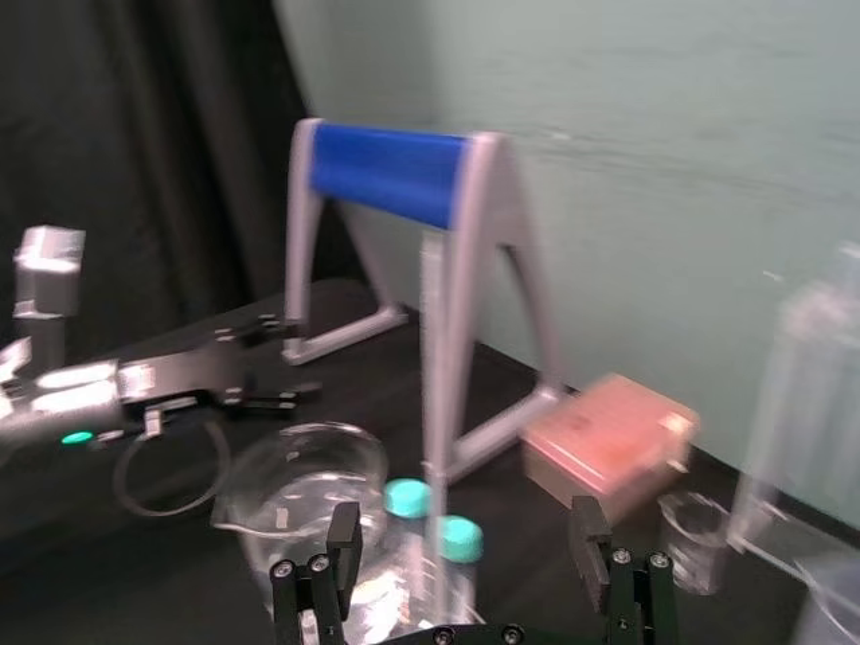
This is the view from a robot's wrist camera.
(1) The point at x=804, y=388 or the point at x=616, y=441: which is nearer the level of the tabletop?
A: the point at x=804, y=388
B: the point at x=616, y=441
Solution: B
